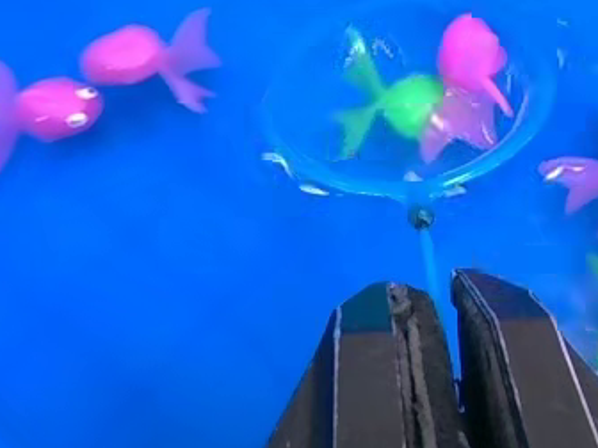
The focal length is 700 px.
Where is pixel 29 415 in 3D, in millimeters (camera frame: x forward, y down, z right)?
(176, 46, -65)

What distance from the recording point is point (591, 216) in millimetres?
163

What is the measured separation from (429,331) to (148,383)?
115 millimetres

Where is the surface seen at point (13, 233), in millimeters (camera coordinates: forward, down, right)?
(200, 3, -77)

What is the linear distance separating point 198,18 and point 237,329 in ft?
0.322

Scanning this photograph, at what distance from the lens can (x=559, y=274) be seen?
16.1cm

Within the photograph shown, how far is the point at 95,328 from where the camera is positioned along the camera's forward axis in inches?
7.27

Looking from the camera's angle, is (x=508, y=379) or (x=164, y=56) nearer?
(x=508, y=379)

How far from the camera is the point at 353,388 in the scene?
0.067 m

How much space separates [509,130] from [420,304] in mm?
104

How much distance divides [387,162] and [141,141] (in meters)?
0.072

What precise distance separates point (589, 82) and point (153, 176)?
0.120 meters

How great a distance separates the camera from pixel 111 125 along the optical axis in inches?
8.20

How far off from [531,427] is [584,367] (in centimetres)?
1.1

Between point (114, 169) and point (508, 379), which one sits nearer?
point (508, 379)

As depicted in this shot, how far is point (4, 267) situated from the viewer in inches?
7.73

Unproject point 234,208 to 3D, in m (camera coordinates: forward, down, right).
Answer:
(0.190, -0.004, -0.017)

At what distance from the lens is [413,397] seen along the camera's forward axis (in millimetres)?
67

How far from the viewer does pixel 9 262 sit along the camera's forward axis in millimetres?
197

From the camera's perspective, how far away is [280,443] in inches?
2.57

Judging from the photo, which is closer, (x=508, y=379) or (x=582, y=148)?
(x=508, y=379)
